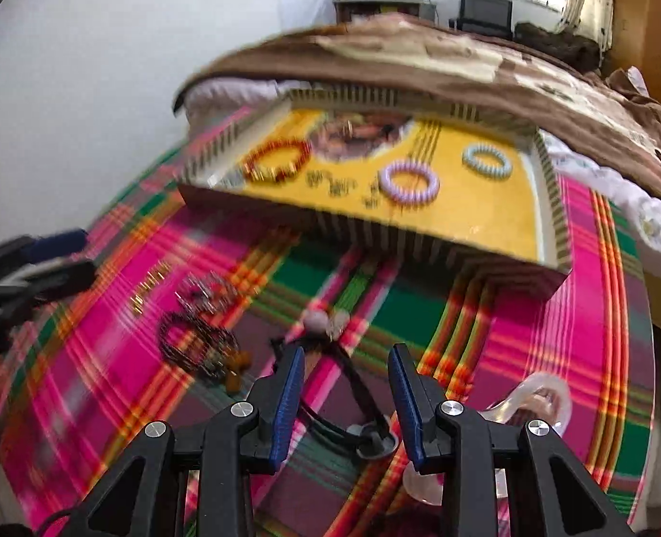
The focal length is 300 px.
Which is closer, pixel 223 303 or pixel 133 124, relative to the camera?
pixel 223 303

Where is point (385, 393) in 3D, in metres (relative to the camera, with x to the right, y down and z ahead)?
(0.029, 0.066, 0.145)

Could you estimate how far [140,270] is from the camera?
0.719 ft

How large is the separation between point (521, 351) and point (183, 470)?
0.180 meters

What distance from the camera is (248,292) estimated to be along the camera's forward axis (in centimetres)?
19.3

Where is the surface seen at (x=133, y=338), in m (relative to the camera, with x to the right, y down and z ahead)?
(-0.147, 0.050, 0.179)

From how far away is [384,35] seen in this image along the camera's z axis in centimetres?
78.8

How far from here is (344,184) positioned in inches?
9.70

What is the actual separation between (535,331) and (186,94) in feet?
3.003

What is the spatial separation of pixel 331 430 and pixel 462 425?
8.6 cm

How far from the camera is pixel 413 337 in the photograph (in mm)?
163

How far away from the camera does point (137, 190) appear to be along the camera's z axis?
305 millimetres

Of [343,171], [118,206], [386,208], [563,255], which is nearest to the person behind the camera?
[563,255]

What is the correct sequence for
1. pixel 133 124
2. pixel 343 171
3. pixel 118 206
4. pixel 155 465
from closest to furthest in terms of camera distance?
pixel 155 465 < pixel 343 171 < pixel 118 206 < pixel 133 124

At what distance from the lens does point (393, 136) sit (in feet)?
0.961

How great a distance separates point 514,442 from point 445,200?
0.199 m

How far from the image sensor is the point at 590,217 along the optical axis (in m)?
0.207

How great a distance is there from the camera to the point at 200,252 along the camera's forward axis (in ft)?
0.729

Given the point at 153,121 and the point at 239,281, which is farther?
the point at 153,121

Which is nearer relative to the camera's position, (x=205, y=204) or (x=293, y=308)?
(x=293, y=308)

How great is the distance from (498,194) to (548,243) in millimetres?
69

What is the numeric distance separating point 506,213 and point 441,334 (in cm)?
13.0

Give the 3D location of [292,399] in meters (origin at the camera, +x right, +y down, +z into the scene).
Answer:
(-0.013, 0.044, 0.091)
